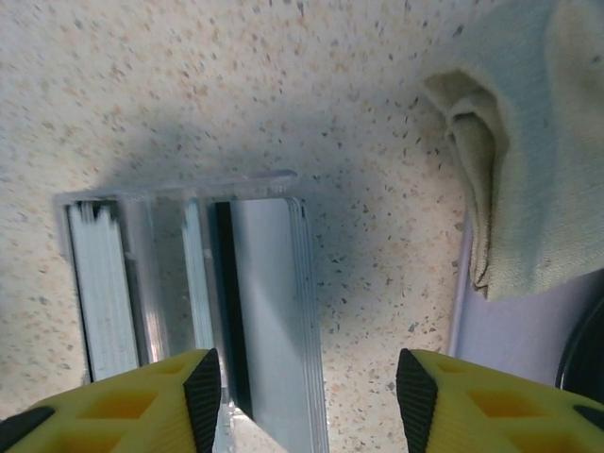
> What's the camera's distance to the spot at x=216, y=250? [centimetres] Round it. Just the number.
15
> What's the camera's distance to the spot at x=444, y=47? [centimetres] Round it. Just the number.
16
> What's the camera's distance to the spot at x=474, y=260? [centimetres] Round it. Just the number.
16
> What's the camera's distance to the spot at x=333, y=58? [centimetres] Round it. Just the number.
17
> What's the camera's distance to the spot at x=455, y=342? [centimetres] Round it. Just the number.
17
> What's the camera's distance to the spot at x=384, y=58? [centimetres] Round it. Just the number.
16
